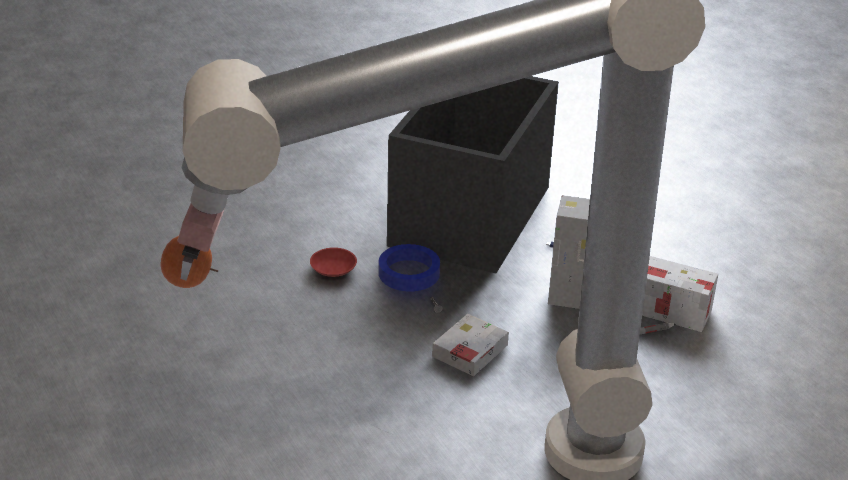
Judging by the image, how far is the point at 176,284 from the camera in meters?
1.611

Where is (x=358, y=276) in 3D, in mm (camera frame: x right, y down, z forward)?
(-109, 61, 2237)

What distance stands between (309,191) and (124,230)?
1.121 ft

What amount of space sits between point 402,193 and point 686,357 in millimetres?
537

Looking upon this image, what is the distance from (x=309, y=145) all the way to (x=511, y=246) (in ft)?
1.649

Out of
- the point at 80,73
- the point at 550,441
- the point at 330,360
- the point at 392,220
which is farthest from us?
the point at 80,73

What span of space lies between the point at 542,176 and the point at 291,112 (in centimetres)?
100.8

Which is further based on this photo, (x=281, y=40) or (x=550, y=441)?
(x=281, y=40)

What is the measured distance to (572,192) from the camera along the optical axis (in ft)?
8.123

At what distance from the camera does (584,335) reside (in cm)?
175.4

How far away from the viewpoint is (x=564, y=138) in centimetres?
264.2

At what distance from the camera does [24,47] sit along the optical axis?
290.4 cm

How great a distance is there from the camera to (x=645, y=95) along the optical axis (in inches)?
60.37

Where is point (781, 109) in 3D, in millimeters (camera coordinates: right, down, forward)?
(737, -269, 2767)

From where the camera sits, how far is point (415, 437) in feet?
6.285

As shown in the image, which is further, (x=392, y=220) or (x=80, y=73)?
(x=80, y=73)

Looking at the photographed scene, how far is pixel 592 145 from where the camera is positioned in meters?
2.622
